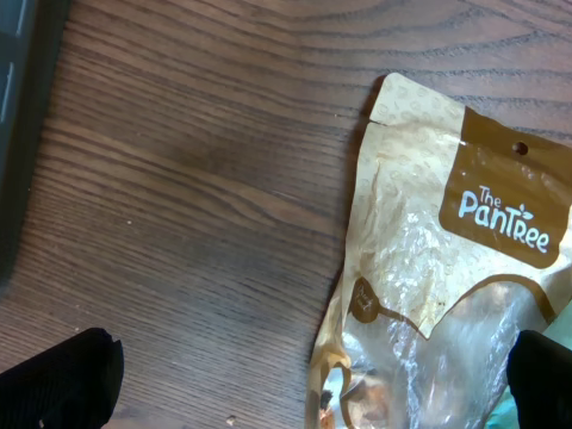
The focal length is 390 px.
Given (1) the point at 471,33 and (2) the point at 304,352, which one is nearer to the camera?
(1) the point at 471,33

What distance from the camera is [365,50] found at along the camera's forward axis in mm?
194

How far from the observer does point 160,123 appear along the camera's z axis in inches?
8.32

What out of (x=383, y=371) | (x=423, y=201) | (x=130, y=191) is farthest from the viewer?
(x=130, y=191)

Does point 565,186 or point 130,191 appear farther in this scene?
point 130,191

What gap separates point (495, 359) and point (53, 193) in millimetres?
256

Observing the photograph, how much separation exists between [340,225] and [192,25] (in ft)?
0.427

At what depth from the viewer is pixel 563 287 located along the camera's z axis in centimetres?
19.3

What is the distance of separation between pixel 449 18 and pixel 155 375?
264 mm

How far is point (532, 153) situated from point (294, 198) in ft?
0.403

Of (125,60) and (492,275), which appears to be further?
(125,60)

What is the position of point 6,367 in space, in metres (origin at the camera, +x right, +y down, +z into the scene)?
(-0.180, 0.099, 0.254)

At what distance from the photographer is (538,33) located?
0.607ft

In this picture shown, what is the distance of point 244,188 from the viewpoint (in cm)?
21.5

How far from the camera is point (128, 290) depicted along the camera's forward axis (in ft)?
0.769

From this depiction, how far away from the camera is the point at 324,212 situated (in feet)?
0.702

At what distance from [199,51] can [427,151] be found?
4.95 inches

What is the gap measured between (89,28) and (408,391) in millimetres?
247

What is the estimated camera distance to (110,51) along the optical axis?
20.6 cm

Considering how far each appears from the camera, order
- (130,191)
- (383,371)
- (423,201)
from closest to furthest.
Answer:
(423,201) → (383,371) → (130,191)

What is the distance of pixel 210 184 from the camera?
0.216 meters

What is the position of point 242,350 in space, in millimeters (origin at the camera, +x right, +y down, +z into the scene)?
(-26, 83, 236)

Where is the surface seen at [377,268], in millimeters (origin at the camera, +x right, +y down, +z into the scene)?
(43, 25, 180)
